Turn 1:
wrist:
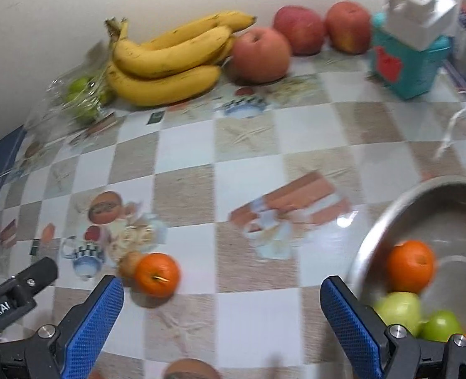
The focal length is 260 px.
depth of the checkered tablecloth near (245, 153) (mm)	251
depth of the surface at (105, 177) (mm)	284
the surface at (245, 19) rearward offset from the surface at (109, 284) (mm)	197
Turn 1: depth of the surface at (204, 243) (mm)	217
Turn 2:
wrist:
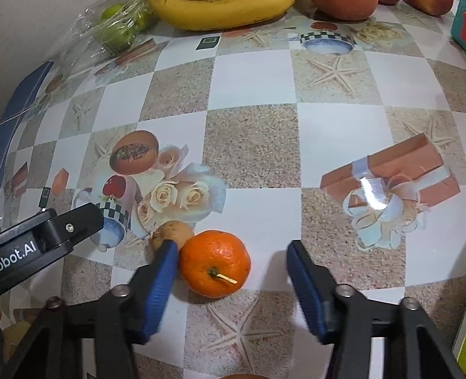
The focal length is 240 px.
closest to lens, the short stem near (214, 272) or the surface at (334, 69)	short stem near (214, 272)
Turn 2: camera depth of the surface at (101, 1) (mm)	268
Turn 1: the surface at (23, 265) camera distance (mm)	258
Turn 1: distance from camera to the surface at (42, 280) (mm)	133
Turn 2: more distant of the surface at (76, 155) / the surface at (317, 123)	surface at (76, 155)
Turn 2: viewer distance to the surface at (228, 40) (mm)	200
